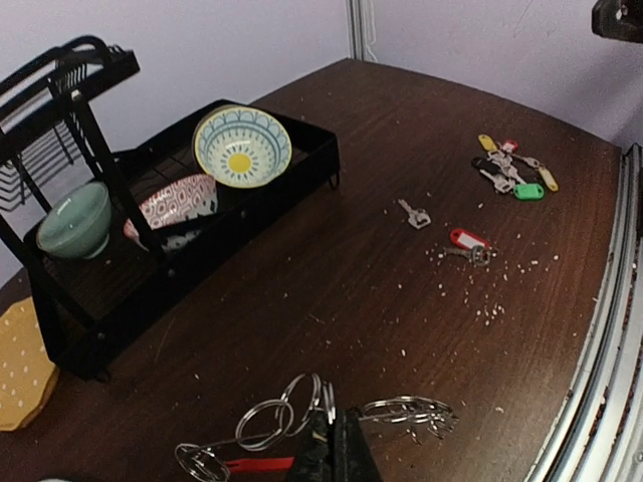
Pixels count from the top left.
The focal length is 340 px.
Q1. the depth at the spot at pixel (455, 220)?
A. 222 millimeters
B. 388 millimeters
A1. B.

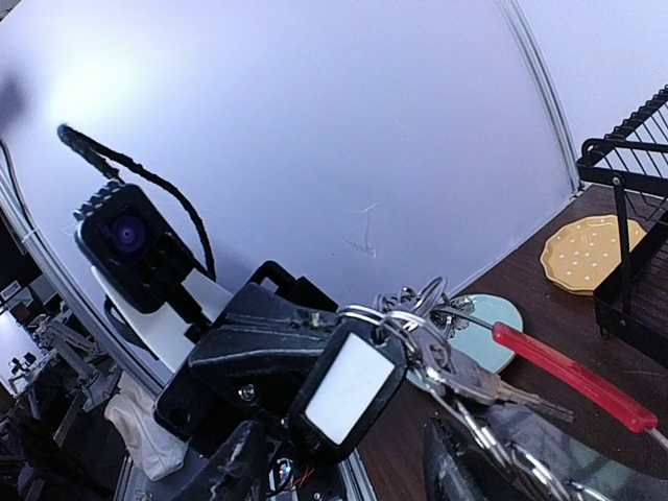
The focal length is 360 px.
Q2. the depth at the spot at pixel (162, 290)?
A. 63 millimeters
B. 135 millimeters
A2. B.

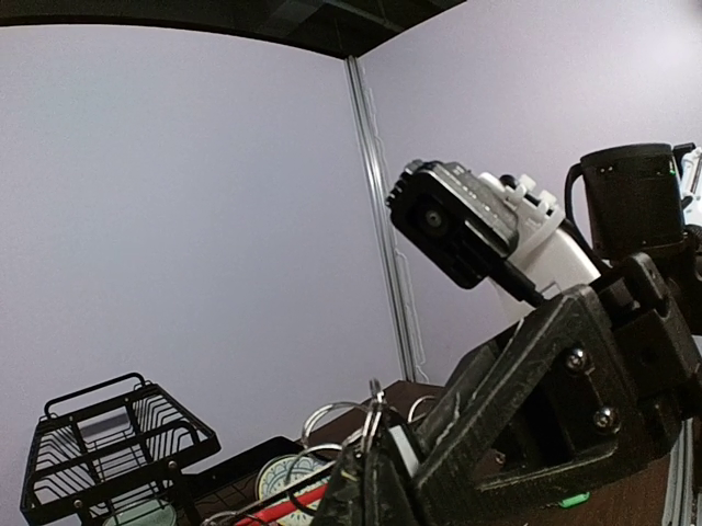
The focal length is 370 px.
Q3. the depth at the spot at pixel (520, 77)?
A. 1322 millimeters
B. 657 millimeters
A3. B.

